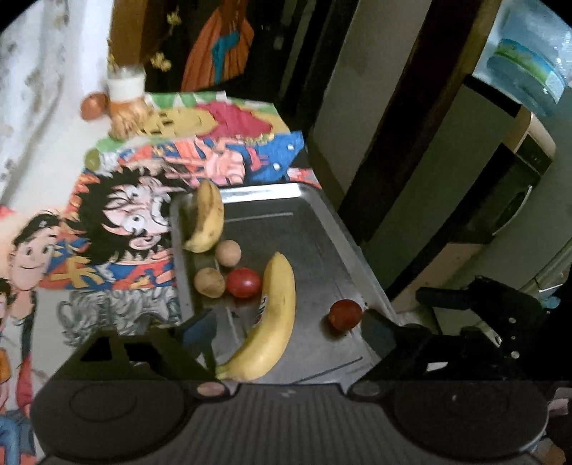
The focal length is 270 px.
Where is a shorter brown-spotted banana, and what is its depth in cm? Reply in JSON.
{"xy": [205, 221], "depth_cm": 26.7}
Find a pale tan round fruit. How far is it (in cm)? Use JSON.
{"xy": [227, 253], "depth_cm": 25.7}
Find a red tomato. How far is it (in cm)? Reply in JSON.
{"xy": [243, 283], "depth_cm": 23.8}
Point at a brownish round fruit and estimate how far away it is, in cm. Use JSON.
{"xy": [209, 283], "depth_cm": 23.1}
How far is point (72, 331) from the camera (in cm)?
16.9
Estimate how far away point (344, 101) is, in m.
1.306
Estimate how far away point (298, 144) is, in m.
0.429
